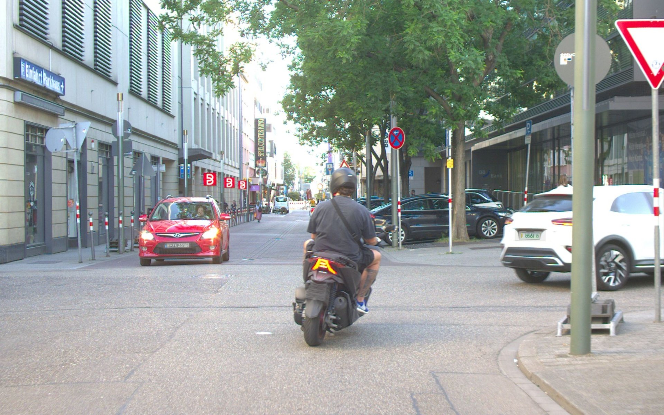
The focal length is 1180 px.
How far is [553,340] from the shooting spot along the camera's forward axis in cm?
1169

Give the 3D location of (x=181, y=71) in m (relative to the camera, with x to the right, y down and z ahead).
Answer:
(-7.48, -6.61, 59.74)

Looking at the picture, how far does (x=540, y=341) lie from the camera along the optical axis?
11711 millimetres

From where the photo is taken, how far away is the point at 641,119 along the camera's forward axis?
37291mm

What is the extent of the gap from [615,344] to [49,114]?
879 inches

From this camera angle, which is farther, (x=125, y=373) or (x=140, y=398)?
(x=125, y=373)

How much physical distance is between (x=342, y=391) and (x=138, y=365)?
7.00 feet

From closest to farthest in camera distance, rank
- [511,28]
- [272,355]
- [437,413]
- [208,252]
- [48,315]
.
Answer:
1. [437,413]
2. [272,355]
3. [48,315]
4. [208,252]
5. [511,28]

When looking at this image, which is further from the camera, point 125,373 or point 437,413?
point 125,373

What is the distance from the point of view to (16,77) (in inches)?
1091

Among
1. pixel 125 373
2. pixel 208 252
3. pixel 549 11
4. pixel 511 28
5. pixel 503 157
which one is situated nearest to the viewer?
pixel 125 373

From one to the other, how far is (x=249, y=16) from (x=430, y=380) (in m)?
26.2

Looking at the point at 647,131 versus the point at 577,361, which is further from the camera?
the point at 647,131

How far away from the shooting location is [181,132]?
2332 inches

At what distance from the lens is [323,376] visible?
9.60 meters

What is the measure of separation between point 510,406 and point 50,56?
80.6ft

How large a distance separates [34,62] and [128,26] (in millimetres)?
14959

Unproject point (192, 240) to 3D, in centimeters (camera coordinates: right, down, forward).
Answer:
(-287, 78, 2480)

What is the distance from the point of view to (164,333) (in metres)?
12.4

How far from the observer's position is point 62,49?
106 ft

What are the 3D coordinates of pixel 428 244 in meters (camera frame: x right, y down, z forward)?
(2.72, 1.13, 32.79)

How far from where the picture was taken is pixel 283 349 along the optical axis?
11.2 meters

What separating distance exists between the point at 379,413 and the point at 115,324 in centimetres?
586
